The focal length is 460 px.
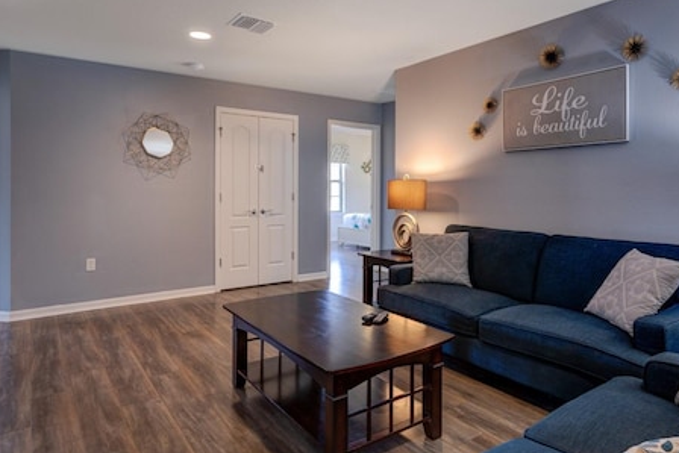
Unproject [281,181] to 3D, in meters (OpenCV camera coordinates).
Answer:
(-0.72, -0.57, 5.76)

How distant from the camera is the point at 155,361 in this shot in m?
3.33

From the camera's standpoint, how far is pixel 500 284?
330 centimetres

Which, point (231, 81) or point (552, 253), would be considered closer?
point (552, 253)

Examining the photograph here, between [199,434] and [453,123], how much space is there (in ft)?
10.3

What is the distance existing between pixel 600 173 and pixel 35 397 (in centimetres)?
381

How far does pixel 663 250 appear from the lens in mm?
2604

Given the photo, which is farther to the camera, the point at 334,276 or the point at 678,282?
the point at 334,276

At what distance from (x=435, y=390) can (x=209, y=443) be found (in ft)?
3.68

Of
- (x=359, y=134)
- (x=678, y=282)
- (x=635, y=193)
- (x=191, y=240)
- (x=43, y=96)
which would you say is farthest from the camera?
(x=359, y=134)

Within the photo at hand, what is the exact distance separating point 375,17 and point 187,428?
285 cm

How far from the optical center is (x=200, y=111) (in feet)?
16.8

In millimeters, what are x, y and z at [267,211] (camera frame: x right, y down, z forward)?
(-875, -193, 5678)

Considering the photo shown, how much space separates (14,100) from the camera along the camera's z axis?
4.23 meters

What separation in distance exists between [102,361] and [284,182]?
3.02 m

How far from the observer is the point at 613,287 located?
2.53 meters

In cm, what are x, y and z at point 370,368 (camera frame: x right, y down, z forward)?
(14, 61, 199)

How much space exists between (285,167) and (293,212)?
0.58 metres

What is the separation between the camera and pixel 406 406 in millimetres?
2463

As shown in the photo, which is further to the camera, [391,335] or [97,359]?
[97,359]

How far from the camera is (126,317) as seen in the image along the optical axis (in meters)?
4.41

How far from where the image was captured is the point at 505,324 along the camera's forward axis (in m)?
2.66

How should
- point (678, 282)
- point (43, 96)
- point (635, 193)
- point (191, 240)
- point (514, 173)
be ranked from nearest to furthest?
point (678, 282) → point (635, 193) → point (514, 173) → point (43, 96) → point (191, 240)
